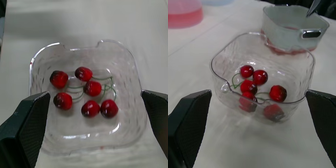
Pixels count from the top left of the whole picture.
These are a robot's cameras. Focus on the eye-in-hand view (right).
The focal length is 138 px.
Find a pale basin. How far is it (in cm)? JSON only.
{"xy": [284, 33], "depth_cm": 31.8}
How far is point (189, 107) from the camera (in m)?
0.068
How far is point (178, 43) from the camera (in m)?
0.366
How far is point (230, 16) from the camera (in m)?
0.507
